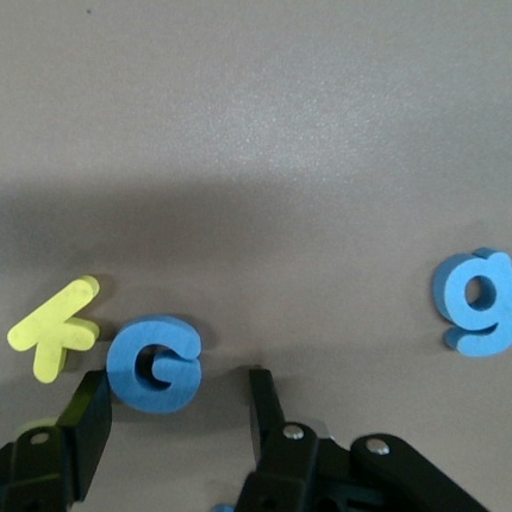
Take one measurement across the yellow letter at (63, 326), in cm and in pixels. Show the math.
Actual size ~ 1.9 cm
Opposite edges: (45, 303), (83, 350)
Apparent size = sqrt((83 - 45)**2 + (350 - 303)**2) = 60 px
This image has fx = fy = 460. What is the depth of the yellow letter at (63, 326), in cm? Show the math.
Distance = focal length * actual size / apparent size = 460 * 1.9 / 60 = 14.6 cm
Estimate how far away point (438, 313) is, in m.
0.153
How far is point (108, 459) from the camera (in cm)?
15.9
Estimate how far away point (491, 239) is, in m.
0.151
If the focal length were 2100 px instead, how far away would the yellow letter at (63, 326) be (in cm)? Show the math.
Distance = focal length * actual size / apparent size = 2100 * 1.9 / 60 = 66.5 cm
